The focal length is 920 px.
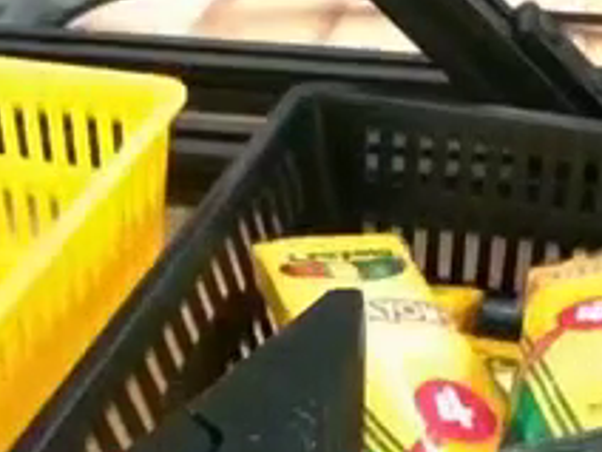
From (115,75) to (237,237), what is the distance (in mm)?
62

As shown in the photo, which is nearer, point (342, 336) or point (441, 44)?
point (342, 336)

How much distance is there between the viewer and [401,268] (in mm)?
190

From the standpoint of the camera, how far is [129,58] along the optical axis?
12.99 inches

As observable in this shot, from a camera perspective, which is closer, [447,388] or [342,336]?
[342,336]

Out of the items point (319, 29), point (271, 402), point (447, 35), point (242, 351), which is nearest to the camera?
point (271, 402)

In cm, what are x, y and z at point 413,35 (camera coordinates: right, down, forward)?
(2.9, -4.9, 23.4)

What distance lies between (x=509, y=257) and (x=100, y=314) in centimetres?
10.1

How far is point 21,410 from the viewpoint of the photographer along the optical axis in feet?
0.62

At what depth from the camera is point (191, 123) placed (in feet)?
0.94

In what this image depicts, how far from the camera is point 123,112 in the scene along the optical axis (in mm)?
237

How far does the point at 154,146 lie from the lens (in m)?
0.22

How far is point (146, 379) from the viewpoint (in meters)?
0.17

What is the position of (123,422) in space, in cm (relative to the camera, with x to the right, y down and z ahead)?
(-3.0, 3.4, 16.8)

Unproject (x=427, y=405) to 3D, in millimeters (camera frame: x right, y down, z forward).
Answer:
(21, 30, 155)

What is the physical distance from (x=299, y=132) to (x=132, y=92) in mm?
43

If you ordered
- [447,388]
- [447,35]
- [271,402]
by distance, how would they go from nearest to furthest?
[271,402], [447,388], [447,35]

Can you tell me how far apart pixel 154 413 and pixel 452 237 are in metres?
0.10

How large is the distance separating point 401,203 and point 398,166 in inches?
0.41

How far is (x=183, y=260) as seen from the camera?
0.605ft

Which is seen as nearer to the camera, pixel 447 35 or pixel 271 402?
pixel 271 402

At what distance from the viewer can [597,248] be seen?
0.22m
